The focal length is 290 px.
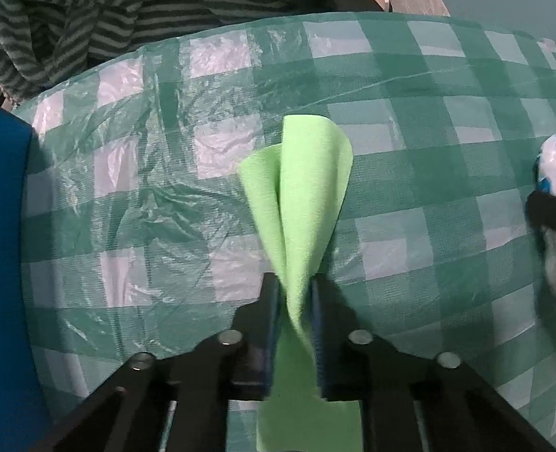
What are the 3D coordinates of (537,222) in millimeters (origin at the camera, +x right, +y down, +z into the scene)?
(139, 1, 110)

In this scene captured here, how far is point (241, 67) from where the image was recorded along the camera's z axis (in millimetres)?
141

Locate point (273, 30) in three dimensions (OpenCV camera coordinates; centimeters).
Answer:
(-0.4, -11.5, 14.3)

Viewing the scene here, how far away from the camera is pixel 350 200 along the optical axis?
13.1 centimetres

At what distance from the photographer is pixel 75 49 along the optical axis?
0.856 feet

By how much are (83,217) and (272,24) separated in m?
0.158

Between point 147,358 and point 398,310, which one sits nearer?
point 147,358

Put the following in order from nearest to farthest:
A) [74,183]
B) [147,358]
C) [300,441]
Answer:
[147,358], [300,441], [74,183]

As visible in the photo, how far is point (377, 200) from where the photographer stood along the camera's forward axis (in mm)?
130

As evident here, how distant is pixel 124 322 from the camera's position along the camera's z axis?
0.431 ft

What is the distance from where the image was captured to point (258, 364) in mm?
76

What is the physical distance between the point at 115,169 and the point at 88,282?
0.064m

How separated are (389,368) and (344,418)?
73 millimetres

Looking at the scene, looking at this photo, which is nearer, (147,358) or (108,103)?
(147,358)

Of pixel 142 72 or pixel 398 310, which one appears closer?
pixel 398 310

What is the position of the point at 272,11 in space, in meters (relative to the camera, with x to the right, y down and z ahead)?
(-0.010, -0.266, 0.290)

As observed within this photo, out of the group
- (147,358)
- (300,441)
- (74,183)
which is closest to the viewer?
(147,358)

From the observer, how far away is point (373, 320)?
0.410 ft

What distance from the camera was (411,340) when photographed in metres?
0.122

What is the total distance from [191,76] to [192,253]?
0.318 feet

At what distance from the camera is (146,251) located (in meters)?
0.134

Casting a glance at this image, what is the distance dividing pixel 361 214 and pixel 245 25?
0.131m

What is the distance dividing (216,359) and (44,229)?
0.493 ft
